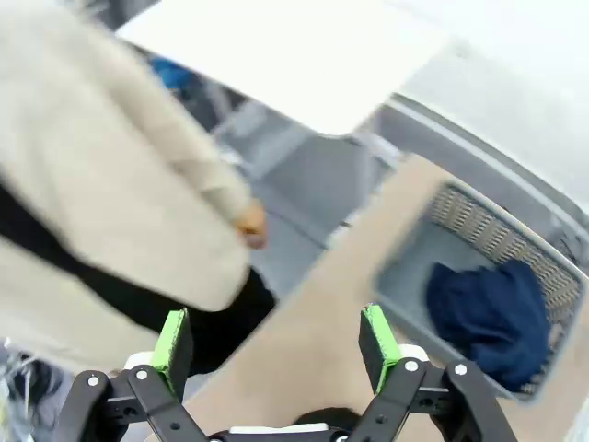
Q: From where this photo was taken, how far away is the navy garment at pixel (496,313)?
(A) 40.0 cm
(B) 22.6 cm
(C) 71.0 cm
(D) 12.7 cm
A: A
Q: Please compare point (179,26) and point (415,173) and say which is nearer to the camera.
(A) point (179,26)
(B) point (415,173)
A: B
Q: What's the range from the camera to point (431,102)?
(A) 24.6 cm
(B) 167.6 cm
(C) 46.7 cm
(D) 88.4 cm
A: B
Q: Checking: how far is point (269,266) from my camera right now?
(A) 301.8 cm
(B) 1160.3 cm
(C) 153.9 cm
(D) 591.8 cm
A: C
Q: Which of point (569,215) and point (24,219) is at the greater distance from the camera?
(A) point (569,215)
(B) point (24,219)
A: A
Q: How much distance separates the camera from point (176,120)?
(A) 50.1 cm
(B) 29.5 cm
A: A
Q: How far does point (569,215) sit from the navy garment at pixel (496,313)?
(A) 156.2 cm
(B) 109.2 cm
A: A
